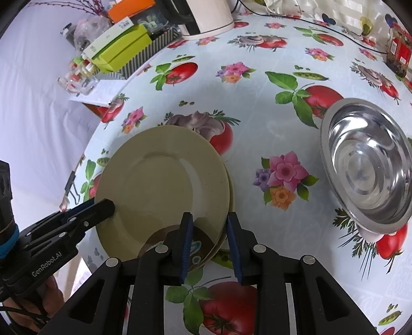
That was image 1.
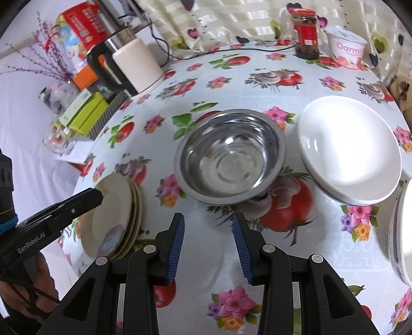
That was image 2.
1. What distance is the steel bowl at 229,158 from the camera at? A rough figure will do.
22 centimetres
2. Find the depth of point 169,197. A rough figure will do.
22 centimetres
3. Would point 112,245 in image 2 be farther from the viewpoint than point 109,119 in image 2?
no
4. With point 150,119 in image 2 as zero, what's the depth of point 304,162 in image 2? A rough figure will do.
-24 centimetres
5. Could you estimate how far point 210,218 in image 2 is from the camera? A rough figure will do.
19 centimetres
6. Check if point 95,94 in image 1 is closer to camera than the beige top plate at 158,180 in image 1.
no
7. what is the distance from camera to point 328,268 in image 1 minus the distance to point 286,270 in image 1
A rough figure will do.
3 centimetres
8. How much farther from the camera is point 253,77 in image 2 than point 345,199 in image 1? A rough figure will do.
22 centimetres
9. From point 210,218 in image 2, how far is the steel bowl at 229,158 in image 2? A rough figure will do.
8 centimetres
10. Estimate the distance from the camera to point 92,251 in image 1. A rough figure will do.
18 centimetres
